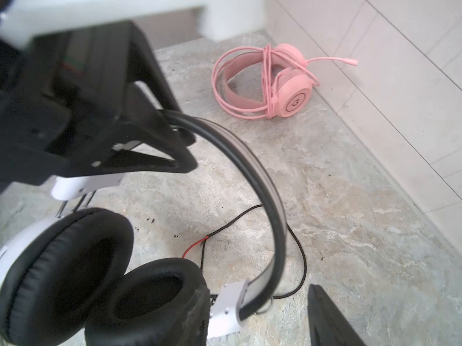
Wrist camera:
How far up or down in the gripper frame must the TCP shift to be aligned with the pink headphones near (287, 91)? Report lengths in cm.
6.9 up
My fingers vs the pink headphones near (287, 91): how far apart, left to right? Report lengths in cm.
6.4 right
gripper pushed 2.1 centimetres where it points... still short of the white-and-black ear cup near (75, 260)? (Y/N)
Y
how much do we shift the wrist sideways to center the fingers on the white-and-black ear cup near (75, 260)
Report lengths in cm.
13.9 left
tcp to the pink headphones near (287, 91) along the approach axis, how far
Report lengths in cm. Number only.
38.2
